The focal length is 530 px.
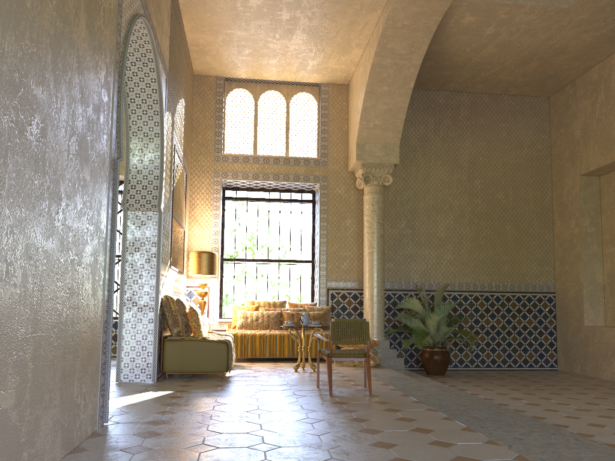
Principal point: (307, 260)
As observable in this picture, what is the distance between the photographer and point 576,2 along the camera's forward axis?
450 inches

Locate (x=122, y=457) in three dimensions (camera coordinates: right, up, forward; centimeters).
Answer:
(-166, -178, 478)

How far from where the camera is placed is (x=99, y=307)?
5824 mm

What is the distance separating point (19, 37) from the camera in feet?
11.9

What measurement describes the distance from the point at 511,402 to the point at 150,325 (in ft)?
22.6

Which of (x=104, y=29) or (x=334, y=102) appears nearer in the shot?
(x=104, y=29)

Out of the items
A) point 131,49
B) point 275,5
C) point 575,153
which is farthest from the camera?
point 575,153

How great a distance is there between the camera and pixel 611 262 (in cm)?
1444

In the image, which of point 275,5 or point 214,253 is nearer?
point 275,5

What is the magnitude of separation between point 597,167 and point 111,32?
12.8 m

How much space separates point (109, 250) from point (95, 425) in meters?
1.94

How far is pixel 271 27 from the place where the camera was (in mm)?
12578

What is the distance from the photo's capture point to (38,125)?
4.00 meters

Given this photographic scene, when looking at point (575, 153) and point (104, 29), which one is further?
point (575, 153)

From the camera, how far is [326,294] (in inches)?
594

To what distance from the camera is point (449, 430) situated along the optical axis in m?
6.05

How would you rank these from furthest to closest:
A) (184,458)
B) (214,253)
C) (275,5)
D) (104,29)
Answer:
(214,253) → (275,5) → (104,29) → (184,458)

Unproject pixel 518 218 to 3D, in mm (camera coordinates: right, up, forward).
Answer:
(6327, 1245, 15982)

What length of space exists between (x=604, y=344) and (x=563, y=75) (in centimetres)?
748

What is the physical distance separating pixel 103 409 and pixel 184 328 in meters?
4.21

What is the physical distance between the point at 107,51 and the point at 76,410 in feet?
12.6

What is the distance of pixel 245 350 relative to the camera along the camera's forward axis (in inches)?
526

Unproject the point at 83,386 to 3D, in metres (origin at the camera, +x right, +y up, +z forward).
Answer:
(-2.23, -1.26, 5.28)
